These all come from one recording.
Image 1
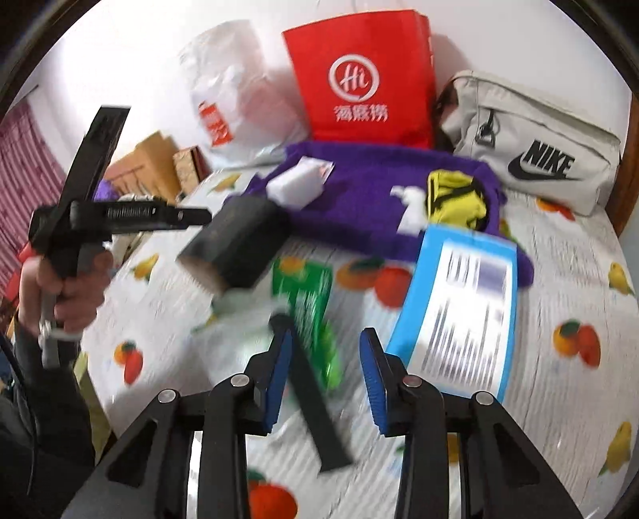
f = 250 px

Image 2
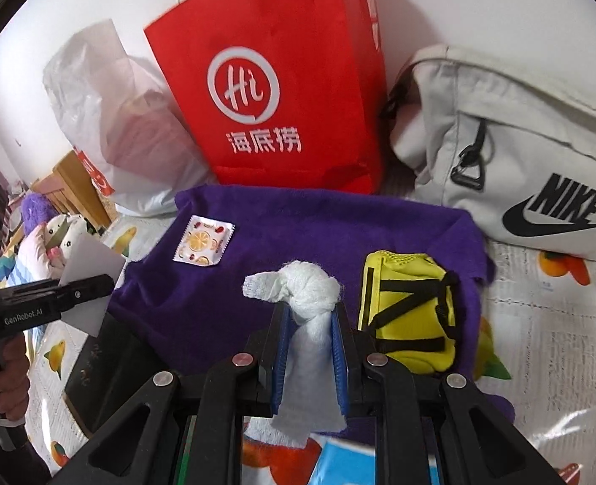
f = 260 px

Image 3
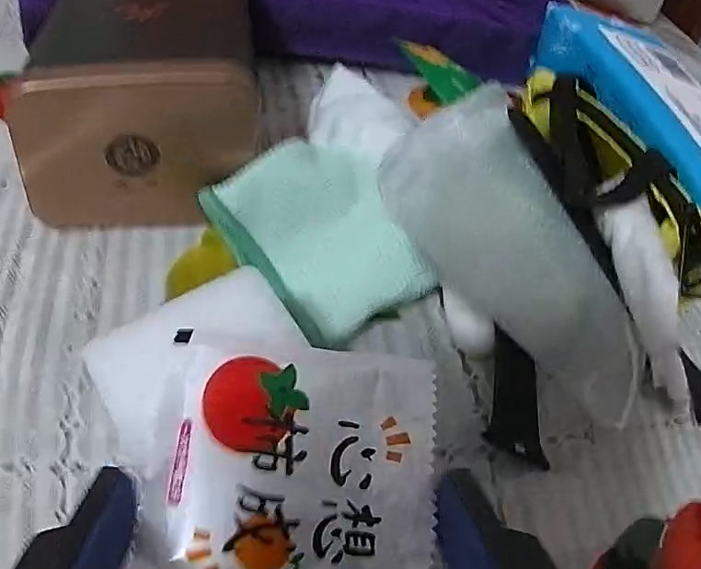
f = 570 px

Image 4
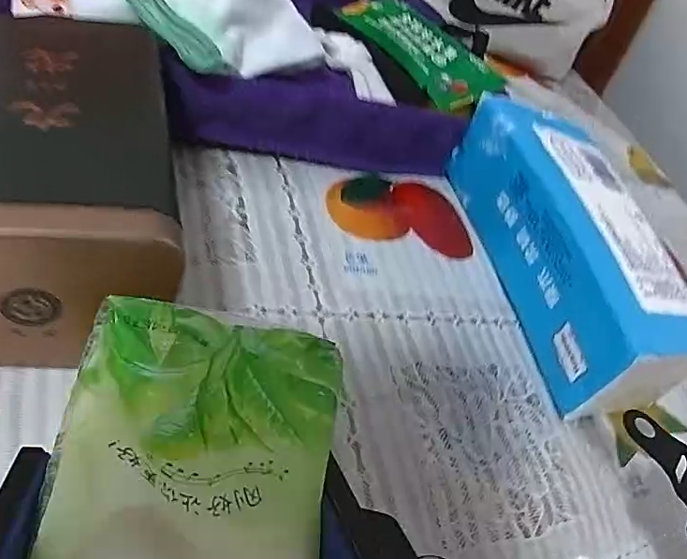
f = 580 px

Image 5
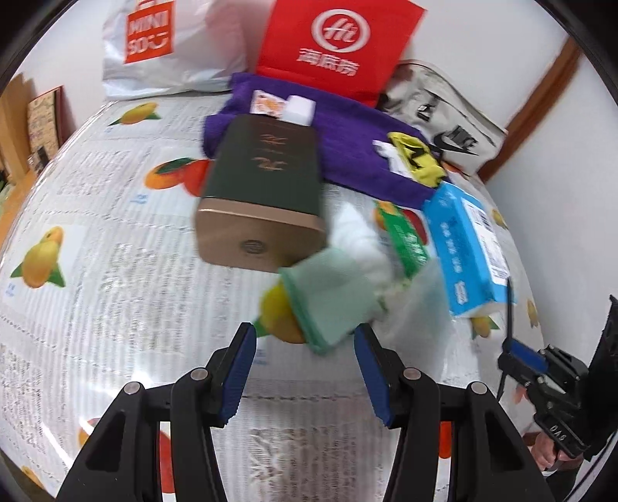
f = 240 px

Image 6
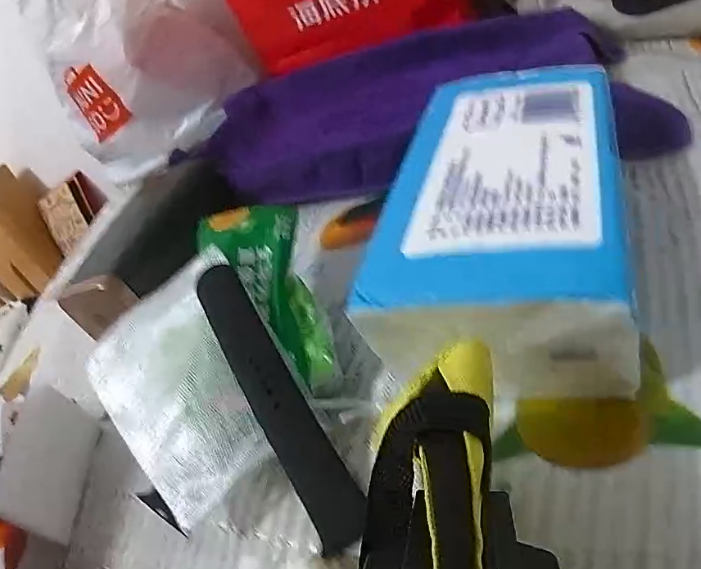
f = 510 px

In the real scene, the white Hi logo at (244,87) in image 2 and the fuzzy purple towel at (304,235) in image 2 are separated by seventeen centimetres, point to point.
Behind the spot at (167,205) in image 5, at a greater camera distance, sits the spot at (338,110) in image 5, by sixteen centimetres.
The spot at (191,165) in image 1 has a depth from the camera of seventy-six centimetres.
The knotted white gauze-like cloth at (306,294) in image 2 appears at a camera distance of twelve centimetres.
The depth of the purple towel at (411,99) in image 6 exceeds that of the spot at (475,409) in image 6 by twenty-nine centimetres.
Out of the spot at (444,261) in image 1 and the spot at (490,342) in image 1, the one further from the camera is the spot at (444,261) in image 1.
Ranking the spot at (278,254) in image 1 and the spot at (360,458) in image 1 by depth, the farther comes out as the spot at (278,254) in image 1.
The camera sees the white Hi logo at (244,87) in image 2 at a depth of twenty-two centimetres.
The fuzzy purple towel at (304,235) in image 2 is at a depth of twenty-eight centimetres.
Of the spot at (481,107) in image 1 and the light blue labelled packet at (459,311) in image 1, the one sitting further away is the spot at (481,107) in image 1.
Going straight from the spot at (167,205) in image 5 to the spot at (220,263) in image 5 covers eight centimetres.
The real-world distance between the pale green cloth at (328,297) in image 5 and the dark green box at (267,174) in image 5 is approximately ten centimetres.
